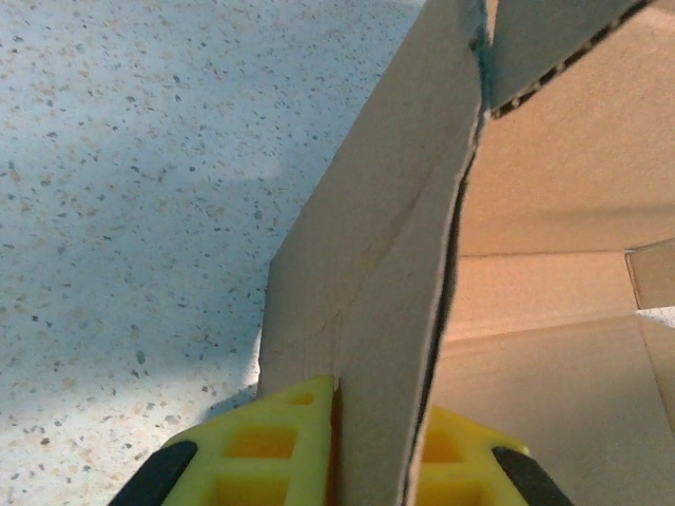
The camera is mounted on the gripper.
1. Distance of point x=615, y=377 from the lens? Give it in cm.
28
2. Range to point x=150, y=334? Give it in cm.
17
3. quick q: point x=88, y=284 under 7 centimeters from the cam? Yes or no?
no
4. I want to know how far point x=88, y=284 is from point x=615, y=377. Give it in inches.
13
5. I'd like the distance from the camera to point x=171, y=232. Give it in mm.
189
